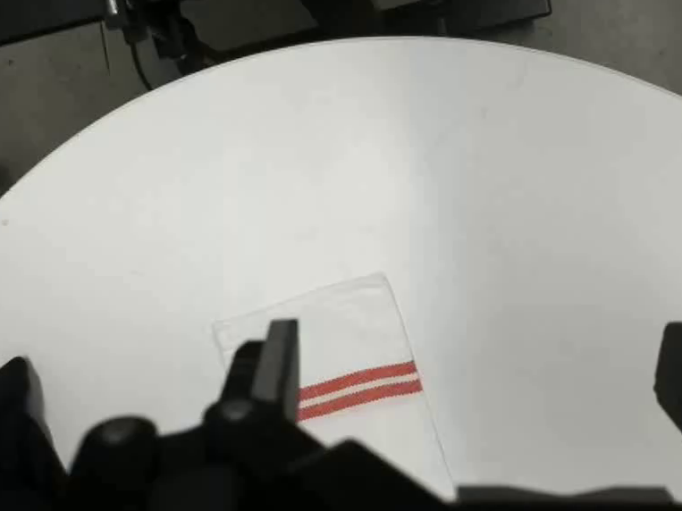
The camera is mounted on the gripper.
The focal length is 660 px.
<question>Which has the lower depth value, the spot at [664, 183] or the spot at [66, 415]? Reply in plain English.</question>
<answer>The spot at [664, 183], it seems.</answer>
<question>Please compute the straight-line distance between the spot at [66, 415] and the towel at [348, 332]. Reply in plain English.</question>
<answer>Roughly 24.6 cm.</answer>
<question>Camera distance of the spot at [517, 213]? Reply in plain English.</question>
<answer>Maybe 45.8 cm.</answer>
<question>Tell me the distance between the camera and the towel at [348, 332]. Reply in plain English.</question>
<answer>Its depth is about 48.8 cm.</answer>
<question>Tell which is farther away: the spot at [107, 44] or the spot at [178, 46]. Reply in plain English.</question>
<answer>The spot at [107, 44] sits farther back.</answer>
